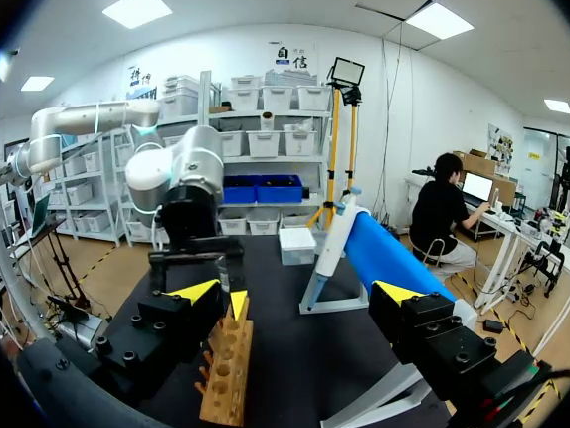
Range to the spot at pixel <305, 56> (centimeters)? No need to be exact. 191
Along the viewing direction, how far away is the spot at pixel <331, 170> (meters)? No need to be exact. 1.79
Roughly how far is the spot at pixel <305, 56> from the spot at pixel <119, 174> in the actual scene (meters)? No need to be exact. 2.72
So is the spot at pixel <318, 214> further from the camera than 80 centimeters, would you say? Yes
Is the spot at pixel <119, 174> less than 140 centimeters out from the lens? No
